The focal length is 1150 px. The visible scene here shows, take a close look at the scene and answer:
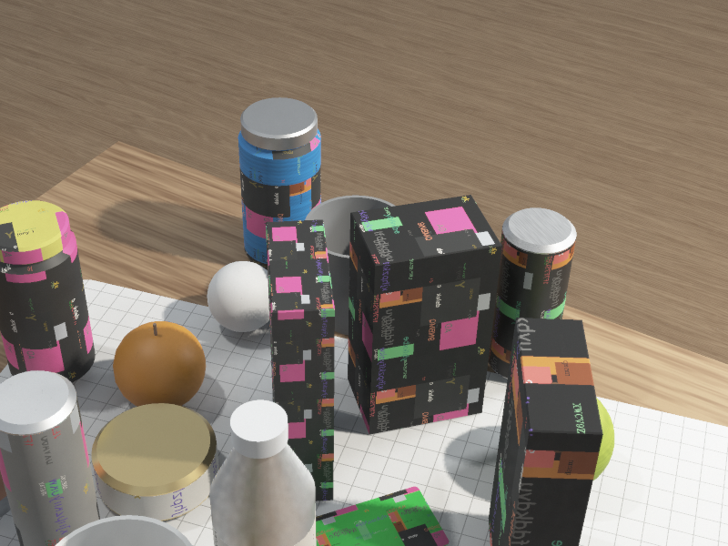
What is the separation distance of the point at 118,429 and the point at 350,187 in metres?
1.45

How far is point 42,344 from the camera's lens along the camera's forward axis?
841 mm

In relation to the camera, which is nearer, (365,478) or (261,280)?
(365,478)

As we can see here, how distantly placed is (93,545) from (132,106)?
1860mm

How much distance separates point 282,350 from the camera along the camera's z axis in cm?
70.5

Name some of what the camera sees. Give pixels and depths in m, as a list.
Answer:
- ball (239,297): 0.894 m
- can (155,461): 0.776 m

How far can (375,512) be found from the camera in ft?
2.59

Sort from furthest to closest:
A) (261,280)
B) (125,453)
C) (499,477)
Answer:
(261,280) > (125,453) > (499,477)

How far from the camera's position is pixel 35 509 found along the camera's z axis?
2.319 feet

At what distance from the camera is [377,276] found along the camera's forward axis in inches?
29.64

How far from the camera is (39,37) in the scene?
266.0 cm

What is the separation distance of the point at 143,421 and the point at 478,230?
26.8 centimetres

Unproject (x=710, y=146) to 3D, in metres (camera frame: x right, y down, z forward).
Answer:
(0.707, -0.257, 2.355)

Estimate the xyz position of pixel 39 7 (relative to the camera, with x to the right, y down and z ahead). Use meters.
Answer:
(-0.782, -0.639, 2.779)

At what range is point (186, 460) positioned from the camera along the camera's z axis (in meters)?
0.78

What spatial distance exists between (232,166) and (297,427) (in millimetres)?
1558

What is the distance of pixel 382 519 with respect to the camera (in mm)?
786

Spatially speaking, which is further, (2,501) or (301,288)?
(2,501)
